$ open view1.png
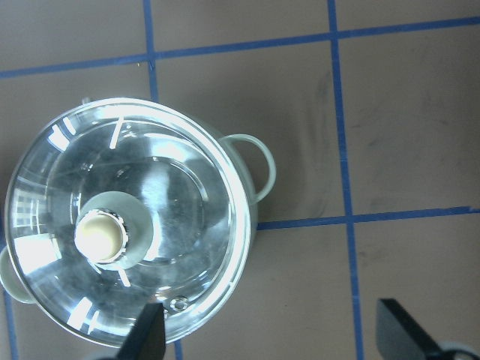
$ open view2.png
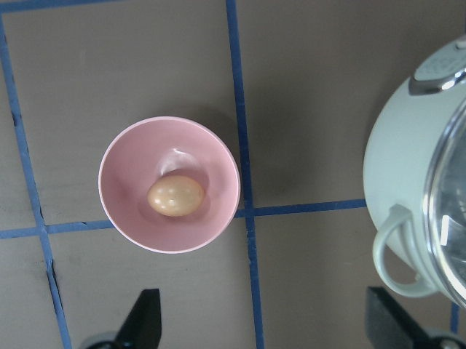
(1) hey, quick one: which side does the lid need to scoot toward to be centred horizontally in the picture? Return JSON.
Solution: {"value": "left"}
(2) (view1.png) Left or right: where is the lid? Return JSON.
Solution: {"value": "left"}
